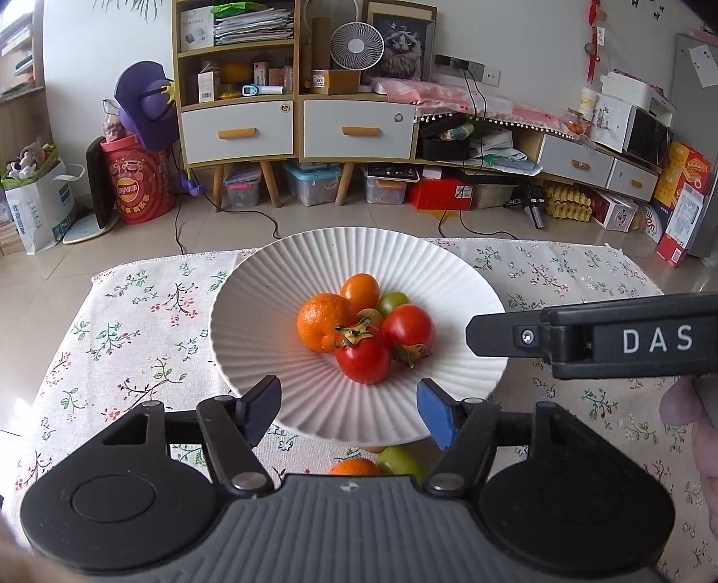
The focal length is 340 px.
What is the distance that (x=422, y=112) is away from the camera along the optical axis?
92.2 cm

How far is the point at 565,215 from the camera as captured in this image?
1.257 meters

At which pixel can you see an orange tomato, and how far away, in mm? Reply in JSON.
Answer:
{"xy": [360, 290], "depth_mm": 251}

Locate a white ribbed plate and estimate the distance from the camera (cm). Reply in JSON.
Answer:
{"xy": [278, 287], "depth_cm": 26.1}

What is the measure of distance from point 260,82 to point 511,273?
40.18 inches

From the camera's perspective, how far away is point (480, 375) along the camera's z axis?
7.48 inches

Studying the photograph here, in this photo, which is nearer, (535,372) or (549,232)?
(535,372)

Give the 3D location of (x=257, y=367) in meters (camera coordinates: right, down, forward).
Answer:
(-0.056, 0.037, 0.196)

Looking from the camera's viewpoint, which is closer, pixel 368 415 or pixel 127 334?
pixel 368 415

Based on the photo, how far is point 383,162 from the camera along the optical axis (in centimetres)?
104.0

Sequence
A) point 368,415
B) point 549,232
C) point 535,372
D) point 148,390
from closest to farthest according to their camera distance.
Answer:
point 368,415, point 148,390, point 535,372, point 549,232

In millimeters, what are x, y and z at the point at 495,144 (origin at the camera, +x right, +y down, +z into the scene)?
(544, -606, 1052)

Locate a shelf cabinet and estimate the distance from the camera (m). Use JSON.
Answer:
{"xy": [296, 125], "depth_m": 0.916}

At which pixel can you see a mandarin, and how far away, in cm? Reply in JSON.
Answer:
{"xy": [323, 327], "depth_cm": 21.5}

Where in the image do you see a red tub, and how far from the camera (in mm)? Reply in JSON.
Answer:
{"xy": [137, 181], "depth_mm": 949}

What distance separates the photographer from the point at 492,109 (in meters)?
0.936

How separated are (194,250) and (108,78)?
2.881ft

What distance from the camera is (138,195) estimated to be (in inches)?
38.54

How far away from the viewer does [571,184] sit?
1.147 m

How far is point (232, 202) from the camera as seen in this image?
3.585ft

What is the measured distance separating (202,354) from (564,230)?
57.13 inches

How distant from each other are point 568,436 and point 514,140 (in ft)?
4.573
